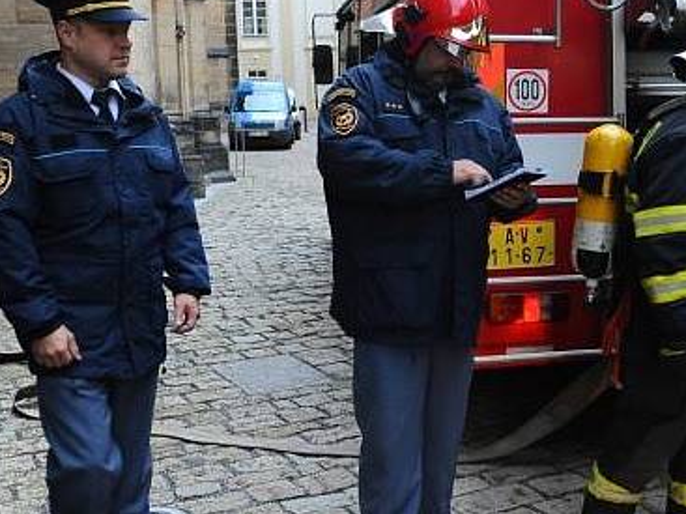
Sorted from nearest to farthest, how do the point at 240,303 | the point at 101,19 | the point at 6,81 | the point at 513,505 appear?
the point at 101,19
the point at 513,505
the point at 240,303
the point at 6,81

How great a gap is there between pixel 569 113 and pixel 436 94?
114cm

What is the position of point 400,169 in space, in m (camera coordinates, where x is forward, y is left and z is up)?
(3.25, -0.18, 0.27)

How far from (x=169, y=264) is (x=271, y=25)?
5741cm

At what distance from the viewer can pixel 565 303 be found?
4.51m

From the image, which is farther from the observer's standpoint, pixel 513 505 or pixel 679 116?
pixel 513 505

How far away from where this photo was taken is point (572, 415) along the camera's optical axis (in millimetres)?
4604

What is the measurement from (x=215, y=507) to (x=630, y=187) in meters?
2.21

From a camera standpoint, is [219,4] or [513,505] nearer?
[513,505]

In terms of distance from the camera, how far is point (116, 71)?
3240 mm

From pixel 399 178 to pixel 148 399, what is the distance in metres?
1.07

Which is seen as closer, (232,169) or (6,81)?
(6,81)

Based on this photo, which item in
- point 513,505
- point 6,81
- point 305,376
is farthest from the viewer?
point 6,81

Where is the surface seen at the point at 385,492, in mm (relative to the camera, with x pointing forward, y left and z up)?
(3552, -147, -797)

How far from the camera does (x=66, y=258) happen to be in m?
3.18

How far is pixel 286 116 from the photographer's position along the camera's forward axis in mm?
29316

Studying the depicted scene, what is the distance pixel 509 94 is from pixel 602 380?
51.2 inches

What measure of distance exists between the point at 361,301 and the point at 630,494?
1205 millimetres

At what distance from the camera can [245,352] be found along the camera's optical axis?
713cm

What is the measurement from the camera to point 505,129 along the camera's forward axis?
361 cm

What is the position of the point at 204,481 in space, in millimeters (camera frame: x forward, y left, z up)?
(4802, 612, -1006)

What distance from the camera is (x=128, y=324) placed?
3.25 meters

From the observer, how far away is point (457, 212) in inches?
135
